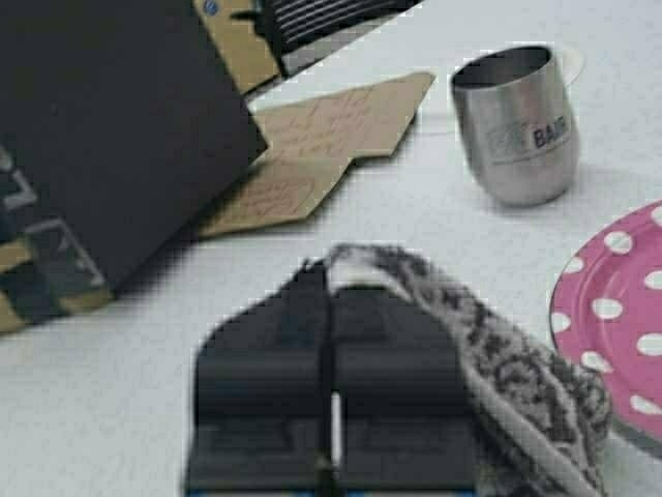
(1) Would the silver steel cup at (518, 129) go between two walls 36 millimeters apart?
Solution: no
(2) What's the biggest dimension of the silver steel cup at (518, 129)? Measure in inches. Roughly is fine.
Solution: 5 inches
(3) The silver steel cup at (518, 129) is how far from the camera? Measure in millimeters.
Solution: 447 millimeters
